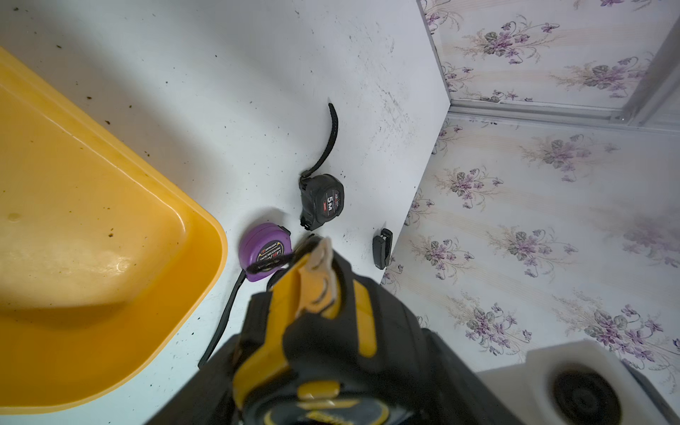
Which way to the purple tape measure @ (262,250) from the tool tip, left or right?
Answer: Left.
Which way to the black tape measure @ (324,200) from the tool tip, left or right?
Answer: Left.
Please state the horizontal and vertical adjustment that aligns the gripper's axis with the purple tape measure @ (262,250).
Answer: Left 9.4 centimetres / down 9.3 centimetres.
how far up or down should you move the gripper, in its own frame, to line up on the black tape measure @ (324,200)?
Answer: Down 5.9 centimetres.
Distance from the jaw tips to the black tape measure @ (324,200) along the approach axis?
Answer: 25.6 centimetres.
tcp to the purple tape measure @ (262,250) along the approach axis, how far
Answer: 18.8 centimetres.
